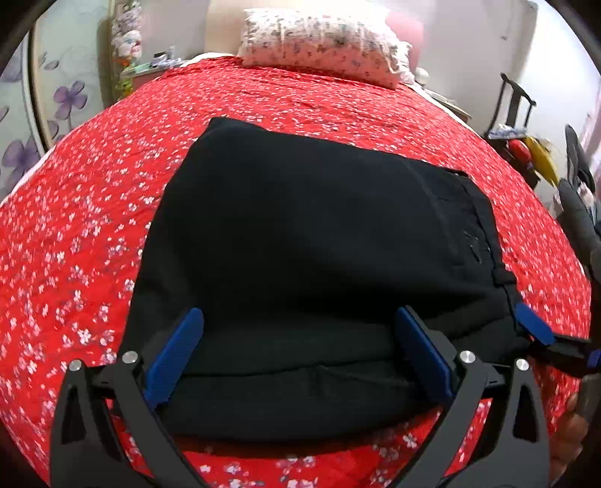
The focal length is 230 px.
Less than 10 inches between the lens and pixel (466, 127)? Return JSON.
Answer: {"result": false}
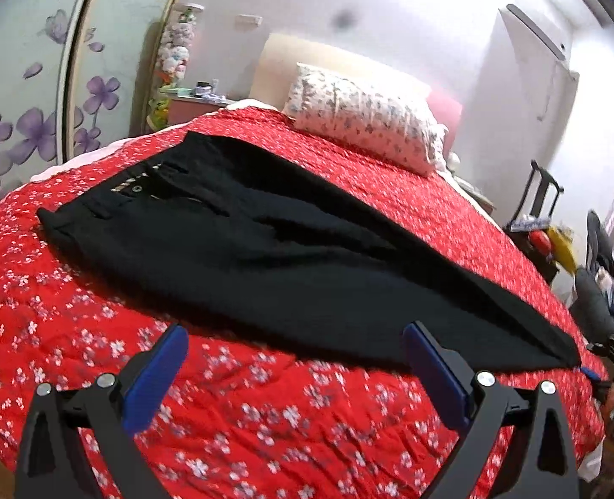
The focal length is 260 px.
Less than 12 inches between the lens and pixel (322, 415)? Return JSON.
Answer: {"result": true}
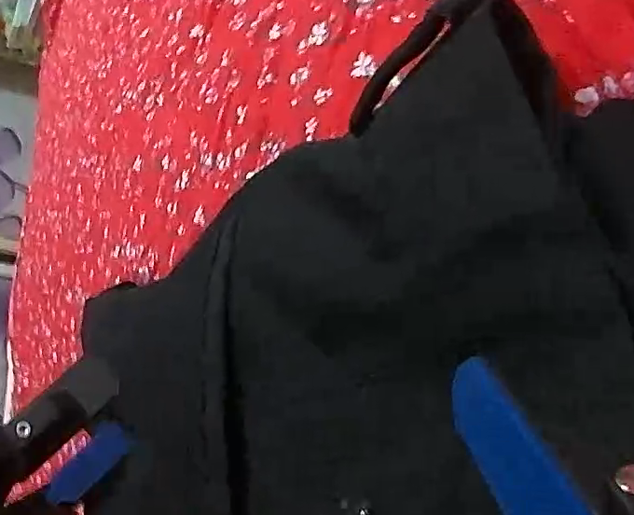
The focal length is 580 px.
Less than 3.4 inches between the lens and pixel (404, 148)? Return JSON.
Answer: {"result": false}
